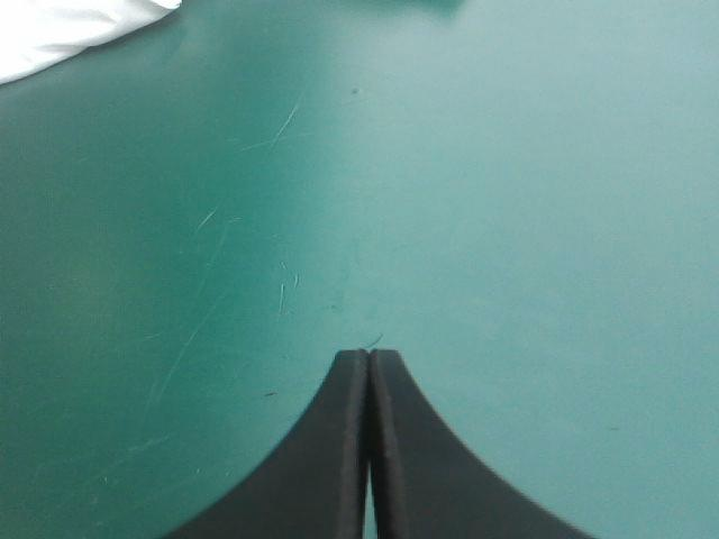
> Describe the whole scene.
A mostly bare green surface fills the view, marked with thin scratches and darker on the left than on the right. The dark, tapered tips of a gripper come in from the bottom edge and sit close together. Part of something white, which looks like cloth, shows in the top left corner.
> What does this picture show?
It shows a scratched green surface with a dark gripper reaching in from the bottom and a bit of white material in the top left corner.
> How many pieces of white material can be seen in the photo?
There is one piece of white material.
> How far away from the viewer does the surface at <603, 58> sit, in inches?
12.8 inches or so.
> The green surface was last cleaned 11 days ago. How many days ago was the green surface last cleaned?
11 days ago.
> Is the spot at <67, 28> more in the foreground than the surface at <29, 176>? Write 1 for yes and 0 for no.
0
